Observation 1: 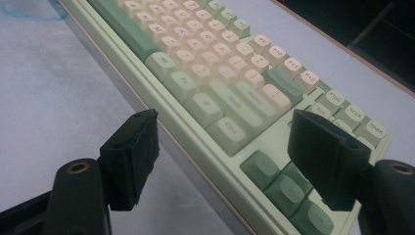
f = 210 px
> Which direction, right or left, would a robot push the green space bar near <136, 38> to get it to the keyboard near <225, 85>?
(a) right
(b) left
(a)
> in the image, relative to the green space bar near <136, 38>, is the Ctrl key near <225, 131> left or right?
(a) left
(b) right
(b)
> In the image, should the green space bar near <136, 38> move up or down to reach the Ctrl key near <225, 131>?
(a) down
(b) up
(a)
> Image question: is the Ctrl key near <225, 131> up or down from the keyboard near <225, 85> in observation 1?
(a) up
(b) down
(b)
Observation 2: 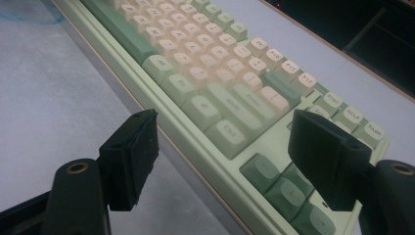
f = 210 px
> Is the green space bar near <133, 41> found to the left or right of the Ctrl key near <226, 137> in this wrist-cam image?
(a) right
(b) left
(b)
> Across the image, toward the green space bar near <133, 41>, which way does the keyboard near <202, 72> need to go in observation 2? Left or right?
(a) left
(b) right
(a)
